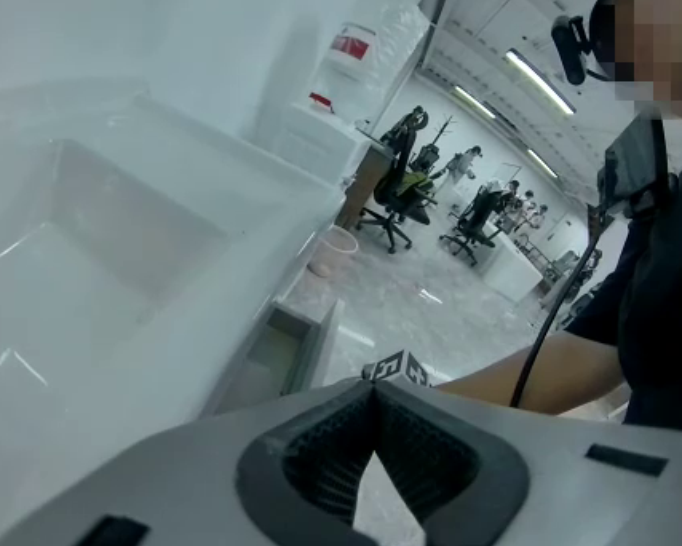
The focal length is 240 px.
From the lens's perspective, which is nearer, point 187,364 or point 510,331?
point 187,364

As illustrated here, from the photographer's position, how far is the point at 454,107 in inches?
163.87

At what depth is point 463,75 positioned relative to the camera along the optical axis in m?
3.802

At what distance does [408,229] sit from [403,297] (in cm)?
156.2

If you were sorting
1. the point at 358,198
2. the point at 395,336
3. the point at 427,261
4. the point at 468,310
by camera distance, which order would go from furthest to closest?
the point at 427,261 → the point at 468,310 → the point at 358,198 → the point at 395,336

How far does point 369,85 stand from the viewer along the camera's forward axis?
0.655m

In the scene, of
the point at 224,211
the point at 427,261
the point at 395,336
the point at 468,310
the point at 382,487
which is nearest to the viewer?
the point at 224,211

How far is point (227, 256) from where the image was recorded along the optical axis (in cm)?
20.5

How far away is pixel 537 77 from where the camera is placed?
1.892 meters

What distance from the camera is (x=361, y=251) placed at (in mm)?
2098

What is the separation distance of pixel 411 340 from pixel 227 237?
1.483 metres

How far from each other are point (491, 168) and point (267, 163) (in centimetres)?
546.1

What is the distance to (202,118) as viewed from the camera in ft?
1.980

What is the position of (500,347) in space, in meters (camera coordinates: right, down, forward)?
(1.504, 0.733, 1.973)

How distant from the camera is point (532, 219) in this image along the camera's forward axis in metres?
3.930

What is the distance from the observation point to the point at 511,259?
2.861m

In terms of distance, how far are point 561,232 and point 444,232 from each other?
2904 mm

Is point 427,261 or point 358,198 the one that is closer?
point 358,198

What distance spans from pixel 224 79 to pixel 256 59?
0.486 feet

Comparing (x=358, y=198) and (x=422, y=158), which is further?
(x=422, y=158)

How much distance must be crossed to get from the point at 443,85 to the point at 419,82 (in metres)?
0.527

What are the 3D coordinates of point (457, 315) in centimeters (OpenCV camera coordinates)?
(105.8, 39.8, 204.5)

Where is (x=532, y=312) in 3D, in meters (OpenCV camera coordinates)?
(3.061, 0.670, 3.183)
